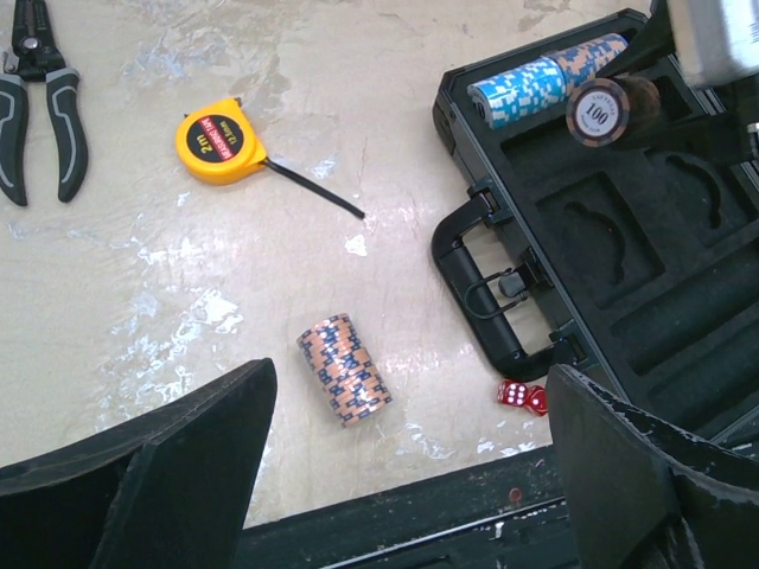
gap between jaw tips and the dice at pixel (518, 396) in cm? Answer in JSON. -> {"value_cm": 24.1}
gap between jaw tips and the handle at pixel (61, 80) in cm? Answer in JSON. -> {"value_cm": 39.7}
